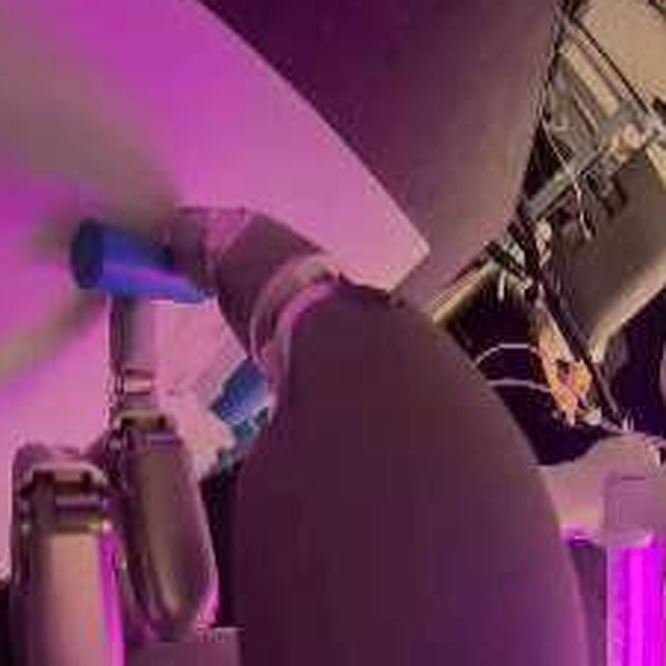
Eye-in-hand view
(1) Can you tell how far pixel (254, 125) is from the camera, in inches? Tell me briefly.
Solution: Pixel (254, 125) lies at roughly 4.2in from the camera.
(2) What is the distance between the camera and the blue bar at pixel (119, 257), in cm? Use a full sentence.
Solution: The blue bar at pixel (119, 257) appears at a camera distance of 9.0cm.
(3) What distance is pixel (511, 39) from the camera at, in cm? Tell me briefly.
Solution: Pixel (511, 39) appears at a camera distance of 18.6cm.
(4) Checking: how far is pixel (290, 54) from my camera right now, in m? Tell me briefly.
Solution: From the lens, pixel (290, 54) is about 0.100m away.
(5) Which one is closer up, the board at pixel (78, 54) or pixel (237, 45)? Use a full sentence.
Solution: The nearer to the camera, of the board at pixel (78, 54) and pixel (237, 45), is the board at pixel (78, 54).
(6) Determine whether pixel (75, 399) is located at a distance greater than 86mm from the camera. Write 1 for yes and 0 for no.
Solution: 1
